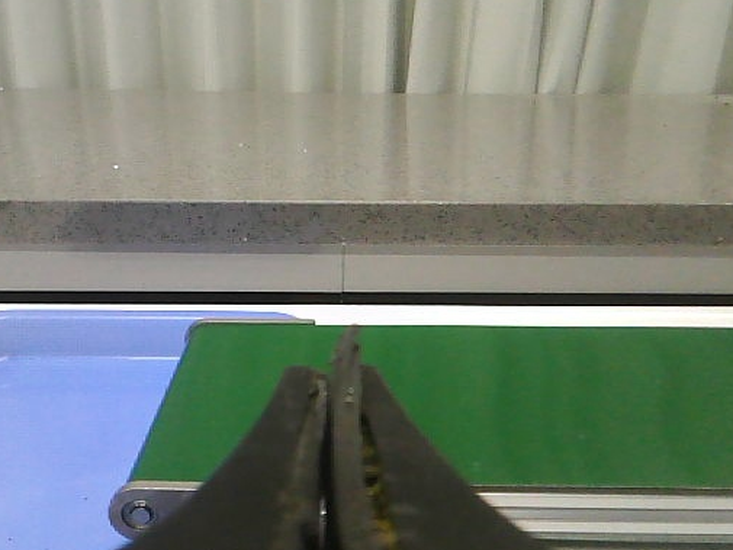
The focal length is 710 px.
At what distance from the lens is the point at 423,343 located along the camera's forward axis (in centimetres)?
42.7

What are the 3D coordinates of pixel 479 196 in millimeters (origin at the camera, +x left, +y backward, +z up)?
(-99, -625, 69)

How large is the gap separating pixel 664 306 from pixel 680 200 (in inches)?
3.87

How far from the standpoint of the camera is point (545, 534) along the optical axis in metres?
0.32

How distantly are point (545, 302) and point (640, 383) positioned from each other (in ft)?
0.88

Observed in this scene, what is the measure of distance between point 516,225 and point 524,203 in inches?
0.80

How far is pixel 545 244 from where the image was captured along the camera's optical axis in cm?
62.4

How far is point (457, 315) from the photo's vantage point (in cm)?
62.5

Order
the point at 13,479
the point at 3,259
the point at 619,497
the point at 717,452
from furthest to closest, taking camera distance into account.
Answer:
the point at 3,259
the point at 13,479
the point at 717,452
the point at 619,497

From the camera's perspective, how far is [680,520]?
0.32 metres

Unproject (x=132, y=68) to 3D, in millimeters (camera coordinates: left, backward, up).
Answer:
(392, -1171, 346)

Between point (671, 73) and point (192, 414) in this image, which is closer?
point (192, 414)

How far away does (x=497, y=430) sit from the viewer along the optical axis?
350 mm

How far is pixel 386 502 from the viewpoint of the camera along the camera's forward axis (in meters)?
0.08

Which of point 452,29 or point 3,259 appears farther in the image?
point 452,29

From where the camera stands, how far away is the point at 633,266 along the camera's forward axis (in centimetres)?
64.4

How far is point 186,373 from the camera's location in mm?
387

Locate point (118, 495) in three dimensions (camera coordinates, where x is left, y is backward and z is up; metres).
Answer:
(0.104, -0.300, -0.093)

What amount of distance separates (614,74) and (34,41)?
3.173ft

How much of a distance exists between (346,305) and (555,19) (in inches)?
30.65

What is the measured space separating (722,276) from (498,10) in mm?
681

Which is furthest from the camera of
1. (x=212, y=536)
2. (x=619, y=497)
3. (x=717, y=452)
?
(x=717, y=452)

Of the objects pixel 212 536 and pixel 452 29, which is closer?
pixel 212 536
